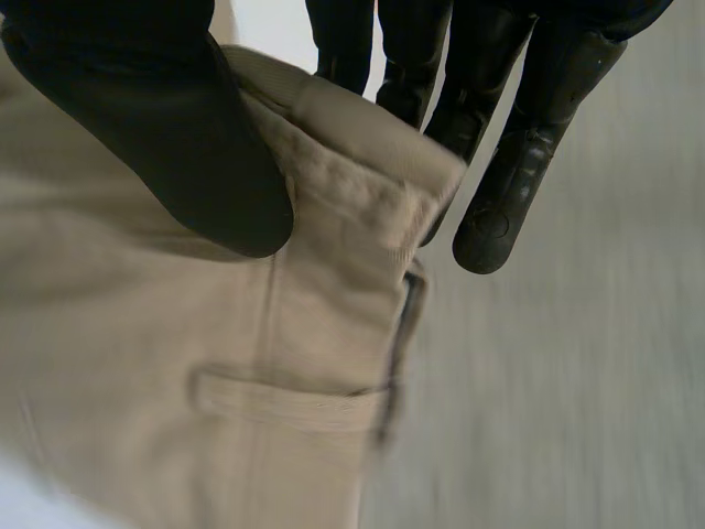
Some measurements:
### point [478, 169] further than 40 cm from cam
Yes

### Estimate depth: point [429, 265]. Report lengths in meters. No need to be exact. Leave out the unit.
0.64

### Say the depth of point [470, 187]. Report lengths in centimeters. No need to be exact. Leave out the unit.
63

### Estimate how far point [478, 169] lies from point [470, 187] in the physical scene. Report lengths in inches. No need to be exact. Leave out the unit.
1

